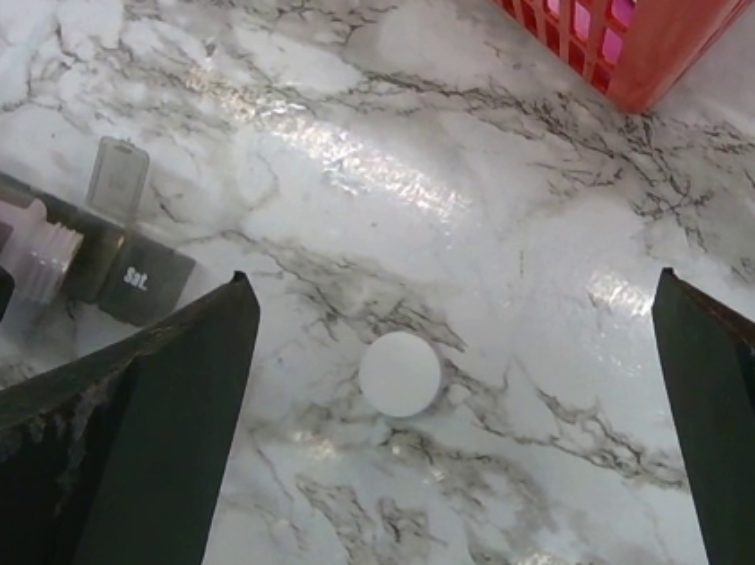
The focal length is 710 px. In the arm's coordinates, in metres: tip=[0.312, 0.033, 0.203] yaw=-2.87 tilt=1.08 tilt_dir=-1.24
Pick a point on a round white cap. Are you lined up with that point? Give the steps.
Round white cap: at (399, 375)
Going straight down, the gripper lands at: (512, 327)
Error right in the picture: about -0.052 m
Error up in the picture: about -0.022 m
Picture right, in the arm's axes = (cos(yaw), sin(yaw)) = (cos(-2.87), sin(-2.87)) = (-0.963, -0.268)
Picture up, in the arm's axes = (-sin(yaw), cos(yaw)) = (0.268, -0.963)
Move = error right * picture right + error up * picture up = -0.052 * (-0.963, -0.268) + (-0.022) * (0.268, -0.963) = (0.044, 0.035) m
Target = tip + move = (0.312, 0.033) + (0.044, 0.035) = (0.356, 0.068) m
Distance to move = sqrt(0.044^2 + 0.035^2) = 0.056 m
Lined up (within 0.02 m)? 0.056 >= 0.02, so no
